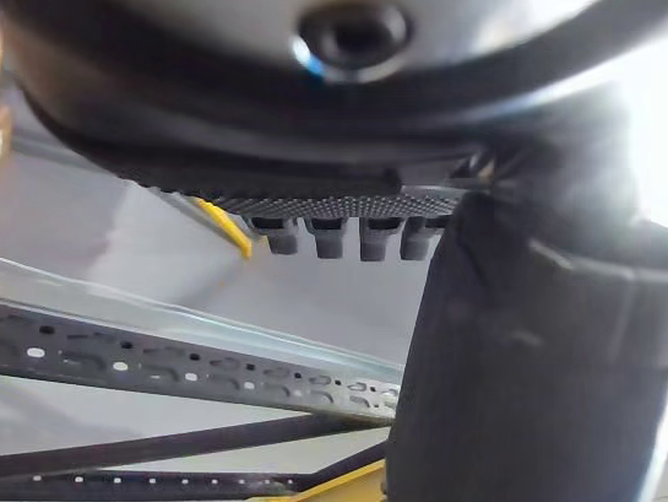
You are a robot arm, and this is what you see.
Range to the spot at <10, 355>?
That's 29.6 centimetres.
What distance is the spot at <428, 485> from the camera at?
Maybe 5.9 centimetres.
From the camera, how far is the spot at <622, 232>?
Around 5.0 centimetres.
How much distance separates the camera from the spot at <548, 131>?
Roughly 4.6 centimetres from the viewpoint.
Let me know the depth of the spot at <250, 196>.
Around 7.3 centimetres.
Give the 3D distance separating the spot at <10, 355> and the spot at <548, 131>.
approx 38.9 centimetres
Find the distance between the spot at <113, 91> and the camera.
4.9 centimetres.
